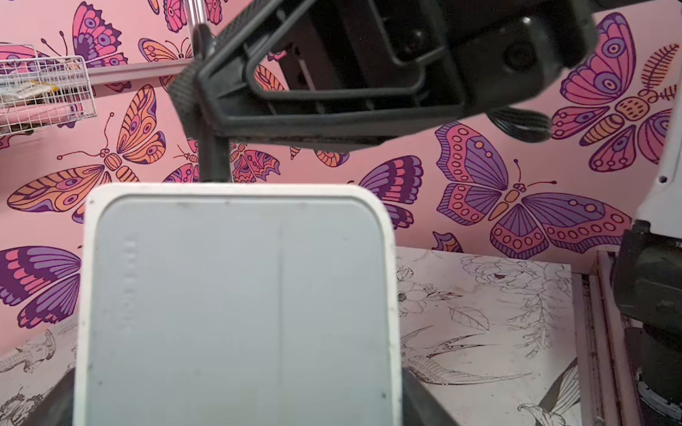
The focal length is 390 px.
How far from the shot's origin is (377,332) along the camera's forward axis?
0.311 ft

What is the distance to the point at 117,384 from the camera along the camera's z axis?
0.248 ft

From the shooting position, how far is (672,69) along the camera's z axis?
62.4cm

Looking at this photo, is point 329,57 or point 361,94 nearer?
point 361,94

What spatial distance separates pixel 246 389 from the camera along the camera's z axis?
85 millimetres

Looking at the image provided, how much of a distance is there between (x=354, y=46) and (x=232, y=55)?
0.047 metres

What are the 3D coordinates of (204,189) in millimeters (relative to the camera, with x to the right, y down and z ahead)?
(-31, -5, 84)

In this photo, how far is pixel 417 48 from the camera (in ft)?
0.397

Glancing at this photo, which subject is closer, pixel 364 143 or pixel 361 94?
pixel 361 94

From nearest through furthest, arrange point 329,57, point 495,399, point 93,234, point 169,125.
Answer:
point 93,234, point 329,57, point 495,399, point 169,125

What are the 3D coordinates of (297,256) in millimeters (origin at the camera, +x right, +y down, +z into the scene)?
(-11, 9, 91)

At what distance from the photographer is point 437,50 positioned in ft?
0.397

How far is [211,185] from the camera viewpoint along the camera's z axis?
0.277ft

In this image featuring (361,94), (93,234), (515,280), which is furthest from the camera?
(515,280)

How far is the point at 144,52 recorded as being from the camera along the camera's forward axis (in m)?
0.757

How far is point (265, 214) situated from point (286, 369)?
3.2cm

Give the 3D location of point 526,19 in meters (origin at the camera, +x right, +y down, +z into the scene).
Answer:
(0.047, -0.048, 0.115)

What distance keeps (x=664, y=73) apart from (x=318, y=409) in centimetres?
71.1

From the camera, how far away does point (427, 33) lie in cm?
12.1

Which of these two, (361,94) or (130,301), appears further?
(361,94)

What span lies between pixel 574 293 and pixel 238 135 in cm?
63.7

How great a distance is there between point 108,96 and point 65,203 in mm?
221

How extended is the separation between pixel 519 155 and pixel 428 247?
223 mm
